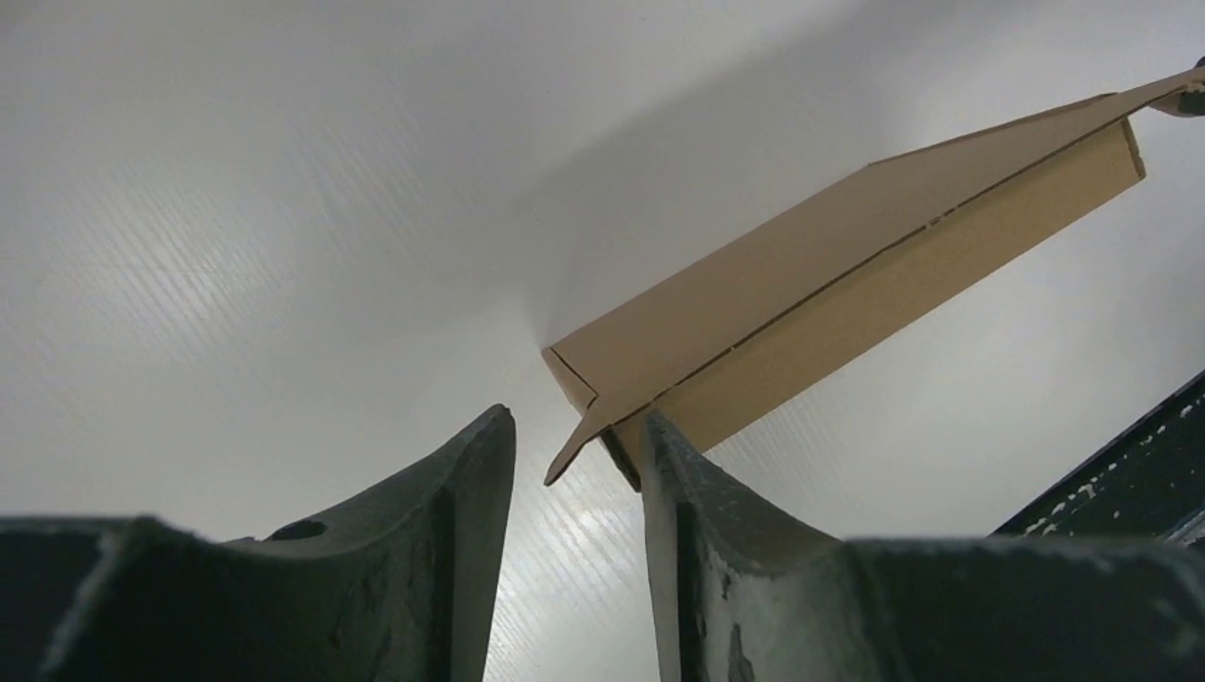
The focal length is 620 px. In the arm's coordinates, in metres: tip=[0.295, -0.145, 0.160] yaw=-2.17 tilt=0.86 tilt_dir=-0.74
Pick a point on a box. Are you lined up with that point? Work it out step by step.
Box: at (755, 323)
Spot straight below the gripper: (536, 367)
Gap right in the image ~ 0.055 m
Gap up in the image ~ 0.023 m
Image right, in the arm's axes = (cos(yaw), sin(yaw)) = (cos(-2.17), sin(-2.17)) = (-0.564, -0.826)
Image up, in the arm's axes = (-sin(yaw), cos(yaw)) = (0.826, -0.564)
Move = gap right * image right + gap up * image up = 0.055 * (-0.564, -0.826) + 0.023 * (0.826, -0.564) = (-0.012, -0.058) m
Goal = tip + move = (0.295, -0.145) + (-0.012, -0.058) = (0.283, -0.203) m
Length of the move = sqrt((-0.012)**2 + (-0.058)**2) = 0.059 m
Lined up (within 0.02 m)? 0.059 >= 0.02, so no
